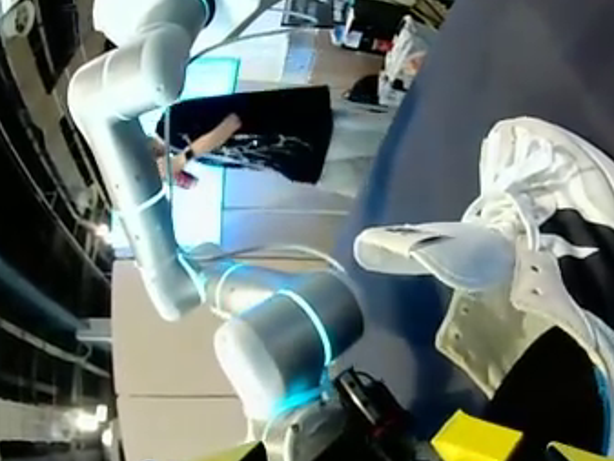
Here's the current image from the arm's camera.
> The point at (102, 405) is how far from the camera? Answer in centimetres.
About 545.1 centimetres
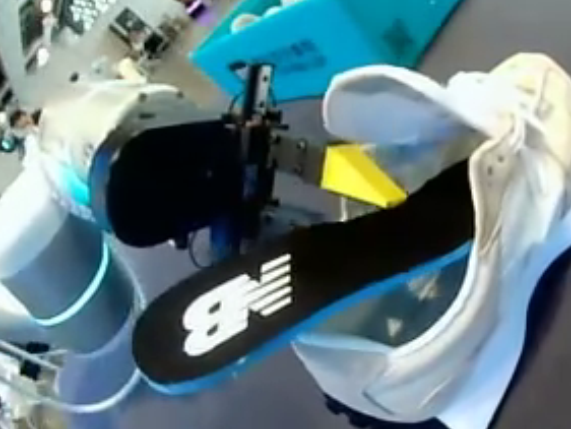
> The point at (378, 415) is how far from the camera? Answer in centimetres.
About 17.9 centimetres
